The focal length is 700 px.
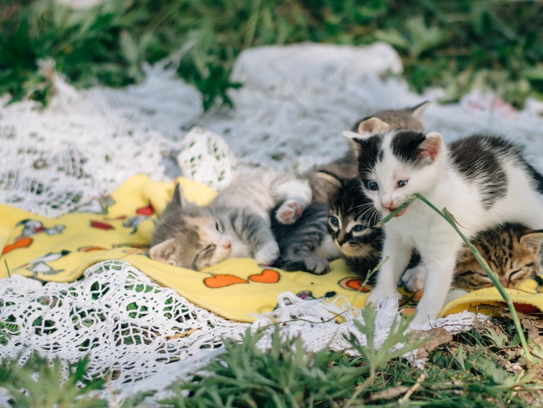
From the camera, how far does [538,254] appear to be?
8.17 feet

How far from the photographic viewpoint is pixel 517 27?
4.98m

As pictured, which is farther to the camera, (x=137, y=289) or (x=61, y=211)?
(x=61, y=211)

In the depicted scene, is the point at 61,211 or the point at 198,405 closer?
the point at 198,405

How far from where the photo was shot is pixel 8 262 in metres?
3.02

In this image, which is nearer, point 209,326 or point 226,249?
point 209,326

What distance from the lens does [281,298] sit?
8.16 ft

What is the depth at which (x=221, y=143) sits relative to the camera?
12.0 ft

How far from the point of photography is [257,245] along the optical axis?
3.18m

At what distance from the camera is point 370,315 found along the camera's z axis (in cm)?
194

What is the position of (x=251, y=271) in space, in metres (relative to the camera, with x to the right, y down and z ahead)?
(-0.08, 0.27, 2.86)

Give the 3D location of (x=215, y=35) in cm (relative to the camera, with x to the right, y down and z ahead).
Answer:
(-41, -123, 509)

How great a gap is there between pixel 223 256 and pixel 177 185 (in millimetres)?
387

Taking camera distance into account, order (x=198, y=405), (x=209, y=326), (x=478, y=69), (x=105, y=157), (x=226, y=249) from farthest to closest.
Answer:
(x=478, y=69)
(x=105, y=157)
(x=226, y=249)
(x=209, y=326)
(x=198, y=405)

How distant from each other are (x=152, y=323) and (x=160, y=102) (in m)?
2.08

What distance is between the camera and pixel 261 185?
3.50m

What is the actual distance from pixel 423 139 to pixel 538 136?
186cm

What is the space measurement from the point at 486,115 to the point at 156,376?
271cm

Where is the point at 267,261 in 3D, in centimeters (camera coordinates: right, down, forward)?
(-2, 25, 303)

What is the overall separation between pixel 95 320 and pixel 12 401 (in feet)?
1.71

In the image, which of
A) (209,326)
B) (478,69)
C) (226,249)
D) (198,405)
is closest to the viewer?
(198,405)

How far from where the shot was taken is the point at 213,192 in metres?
3.55

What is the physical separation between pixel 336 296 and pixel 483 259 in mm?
544
